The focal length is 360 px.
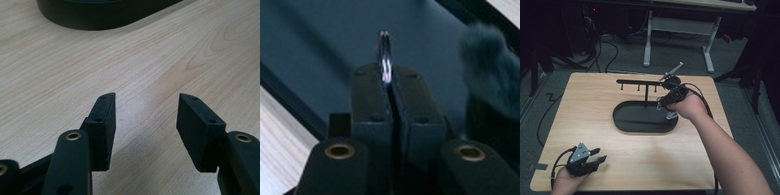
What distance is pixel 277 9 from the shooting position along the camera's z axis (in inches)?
11.32

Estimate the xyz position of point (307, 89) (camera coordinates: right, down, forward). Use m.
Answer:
(-0.066, -0.006, 0.280)

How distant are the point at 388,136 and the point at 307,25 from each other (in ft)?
0.74

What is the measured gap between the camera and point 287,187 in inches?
10.68

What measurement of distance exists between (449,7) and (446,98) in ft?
0.24

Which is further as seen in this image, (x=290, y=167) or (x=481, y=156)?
(x=290, y=167)

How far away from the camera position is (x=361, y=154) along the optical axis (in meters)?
0.07

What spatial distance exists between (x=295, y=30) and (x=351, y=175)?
0.24 m

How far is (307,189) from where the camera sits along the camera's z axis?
0.06m

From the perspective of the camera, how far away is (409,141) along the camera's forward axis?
80mm

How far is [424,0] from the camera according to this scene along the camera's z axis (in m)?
0.29

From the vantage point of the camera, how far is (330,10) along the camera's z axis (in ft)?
0.95

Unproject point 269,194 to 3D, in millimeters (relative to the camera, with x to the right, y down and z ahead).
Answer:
(-93, 74, 270)

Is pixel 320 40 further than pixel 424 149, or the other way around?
pixel 320 40

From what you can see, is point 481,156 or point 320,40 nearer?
point 481,156

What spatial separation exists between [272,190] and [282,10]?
14.4 cm

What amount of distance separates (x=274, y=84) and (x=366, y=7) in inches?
3.84

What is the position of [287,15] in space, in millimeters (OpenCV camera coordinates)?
(-85, -67, 287)

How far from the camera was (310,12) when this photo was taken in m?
0.29

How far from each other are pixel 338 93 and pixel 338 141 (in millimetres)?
206

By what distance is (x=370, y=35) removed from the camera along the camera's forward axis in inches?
11.29
